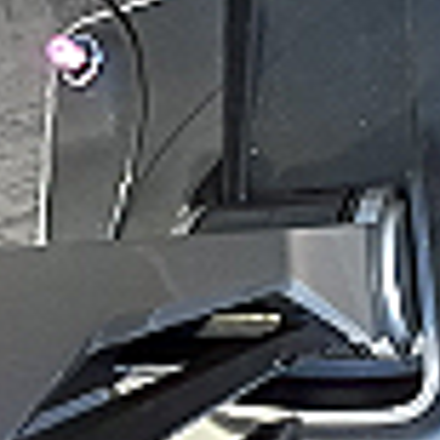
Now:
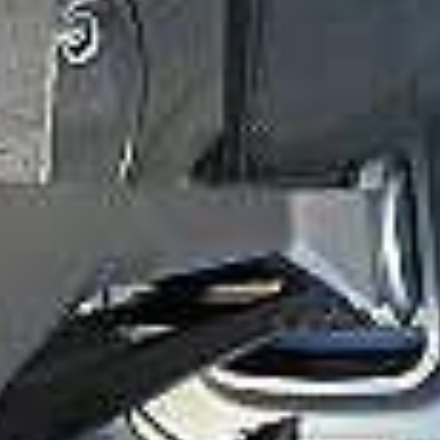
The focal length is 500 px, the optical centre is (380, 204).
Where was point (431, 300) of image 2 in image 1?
[431, 328]
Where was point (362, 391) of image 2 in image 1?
[362, 420]
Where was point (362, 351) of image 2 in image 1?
[361, 379]
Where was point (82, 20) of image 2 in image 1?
[82, 42]
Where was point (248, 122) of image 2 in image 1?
[248, 146]
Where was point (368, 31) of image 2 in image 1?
[367, 56]
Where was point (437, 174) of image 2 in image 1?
[436, 203]
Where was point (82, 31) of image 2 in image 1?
[82, 53]
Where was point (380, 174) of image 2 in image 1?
[379, 204]
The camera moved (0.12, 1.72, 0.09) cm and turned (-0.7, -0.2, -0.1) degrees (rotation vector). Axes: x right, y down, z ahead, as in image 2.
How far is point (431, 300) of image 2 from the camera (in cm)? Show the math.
Match in image 1: (431, 328)
Lens distortion: small
Without the rotation = (431, 328) rotated by (0.7, 0.2, 0.1) degrees = (432, 322)
Disparity in y = 322 - 300 = 22 px
Pixels from centre = 322 - 204 = 118 px
Depth = (focal length * move down - pixels from centre * move ahead) / disparity = (500 * 1.72 - 118 * 0.09) / 22 = (860 - 10.62) / 22 = 849.38 / 22 = 38.6 cm
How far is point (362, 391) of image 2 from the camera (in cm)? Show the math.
Match in image 1: (362, 420)
Lens distortion: small
Without the rotation = (362, 420) rotated by (0.7, 0.2, 0.1) degrees = (363, 413)
Disparity in y = 413 - 391 = 22 px
Pixels from centre = 413 - 204 = 209 px
Depth = (focal length * move down - pixels from centre * move ahead) / disparity = (500 * 1.72 - 209 * 0.09) / 22 = (860 - 18.81) / 22 = 841.19 / 22 = 38.2 cm
